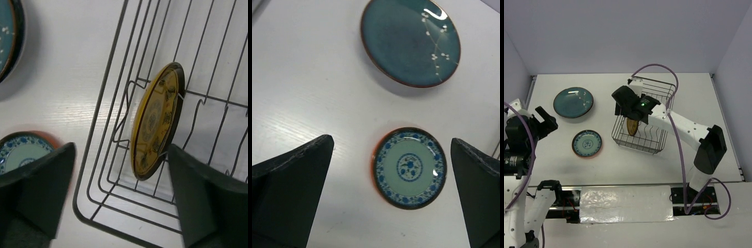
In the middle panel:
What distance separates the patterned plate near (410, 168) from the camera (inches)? 16.4 inches.
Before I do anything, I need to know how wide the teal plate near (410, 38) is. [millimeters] 211 millimeters.
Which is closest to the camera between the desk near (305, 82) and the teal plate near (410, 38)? The desk.
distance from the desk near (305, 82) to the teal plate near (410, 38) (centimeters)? 22.4 centimeters.
